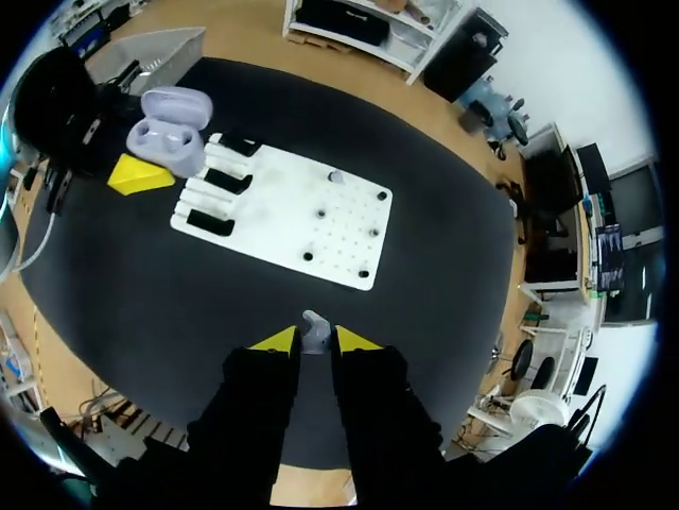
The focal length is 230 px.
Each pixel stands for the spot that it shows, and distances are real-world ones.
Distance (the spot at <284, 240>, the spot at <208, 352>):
0.188 m.
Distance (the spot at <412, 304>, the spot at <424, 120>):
1.633 m.
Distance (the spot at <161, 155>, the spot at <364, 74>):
1.845 m.
